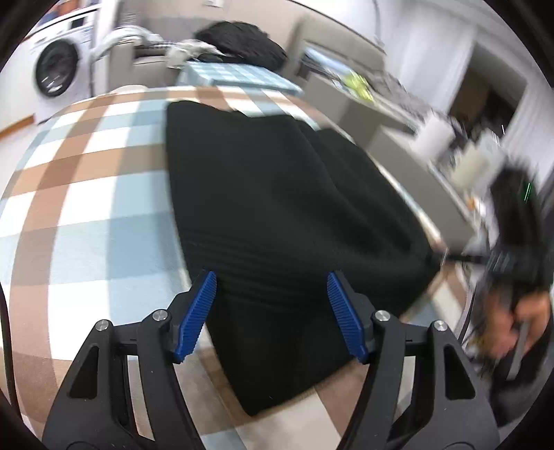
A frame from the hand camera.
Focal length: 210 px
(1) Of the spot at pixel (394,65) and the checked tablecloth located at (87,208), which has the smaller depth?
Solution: The checked tablecloth located at (87,208) is closer to the camera.
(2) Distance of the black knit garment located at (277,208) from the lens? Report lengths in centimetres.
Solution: Roughly 18.6 cm from the viewpoint.
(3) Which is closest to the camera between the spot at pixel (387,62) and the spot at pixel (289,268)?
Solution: That would be the spot at pixel (289,268).
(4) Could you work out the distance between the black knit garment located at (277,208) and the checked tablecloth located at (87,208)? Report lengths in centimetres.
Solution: Roughly 19.7 cm.
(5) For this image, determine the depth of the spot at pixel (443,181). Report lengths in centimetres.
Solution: Maybe 38.4 cm.
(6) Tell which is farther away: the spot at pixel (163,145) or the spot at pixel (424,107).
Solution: The spot at pixel (424,107).
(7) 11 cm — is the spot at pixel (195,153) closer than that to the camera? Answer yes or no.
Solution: No
